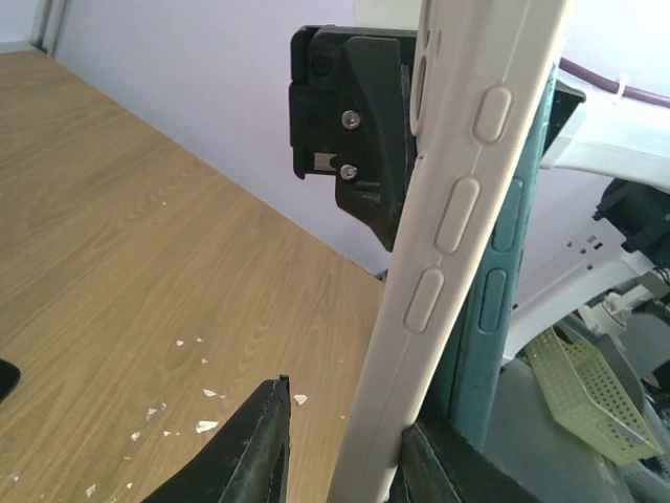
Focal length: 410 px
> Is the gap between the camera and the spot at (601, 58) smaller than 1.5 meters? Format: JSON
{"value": true}
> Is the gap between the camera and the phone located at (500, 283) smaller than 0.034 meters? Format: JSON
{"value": false}
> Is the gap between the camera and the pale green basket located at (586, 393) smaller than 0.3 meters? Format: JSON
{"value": false}
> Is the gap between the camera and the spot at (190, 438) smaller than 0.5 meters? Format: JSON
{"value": true}
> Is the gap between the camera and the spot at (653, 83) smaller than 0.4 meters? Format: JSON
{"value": false}
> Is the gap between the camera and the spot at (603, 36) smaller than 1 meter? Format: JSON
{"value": true}
